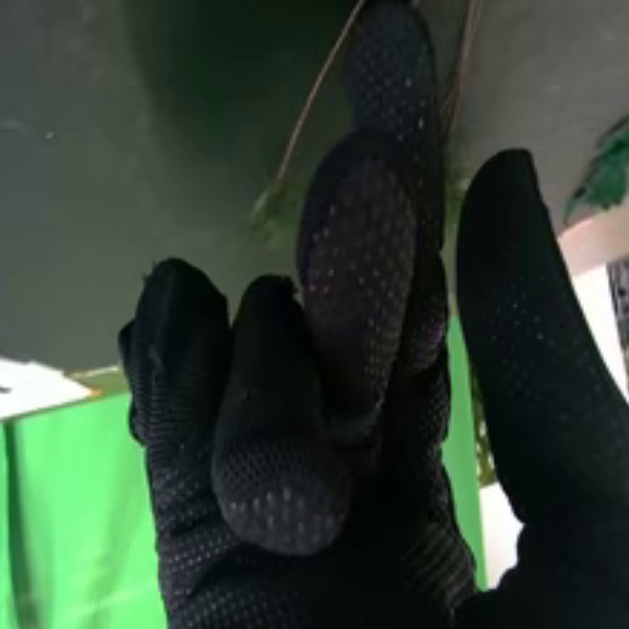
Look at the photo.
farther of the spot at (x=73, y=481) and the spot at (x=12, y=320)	the spot at (x=73, y=481)
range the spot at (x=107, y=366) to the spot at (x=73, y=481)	1019 mm
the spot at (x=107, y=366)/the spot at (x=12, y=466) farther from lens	the spot at (x=12, y=466)
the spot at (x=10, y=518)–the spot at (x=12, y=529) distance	22 mm
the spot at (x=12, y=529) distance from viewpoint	988 mm
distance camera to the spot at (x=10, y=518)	991 mm
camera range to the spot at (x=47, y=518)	1011 mm
